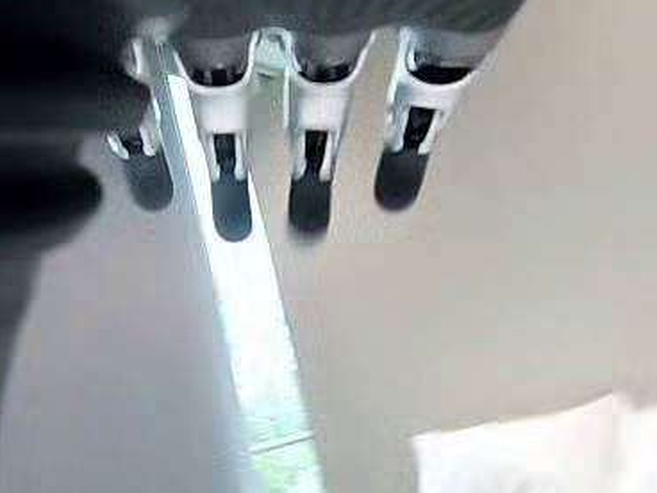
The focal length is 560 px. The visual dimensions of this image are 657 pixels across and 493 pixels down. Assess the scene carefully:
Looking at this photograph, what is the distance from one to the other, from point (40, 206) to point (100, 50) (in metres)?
0.018

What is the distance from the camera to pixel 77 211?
0.208ft

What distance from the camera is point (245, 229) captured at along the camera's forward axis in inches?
7.09

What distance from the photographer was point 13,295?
0.064 m

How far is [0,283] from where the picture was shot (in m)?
0.061

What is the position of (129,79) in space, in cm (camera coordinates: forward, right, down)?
(6.5, -2.3, -1.9)

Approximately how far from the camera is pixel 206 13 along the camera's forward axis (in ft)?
0.260

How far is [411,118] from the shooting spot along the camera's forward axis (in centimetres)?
15.4

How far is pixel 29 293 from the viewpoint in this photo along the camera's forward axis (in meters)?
0.066

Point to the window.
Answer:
(272, 363)

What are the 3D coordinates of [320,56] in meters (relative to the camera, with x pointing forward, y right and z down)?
(0.135, -0.002, -0.043)

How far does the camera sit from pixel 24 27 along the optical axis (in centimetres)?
5.1
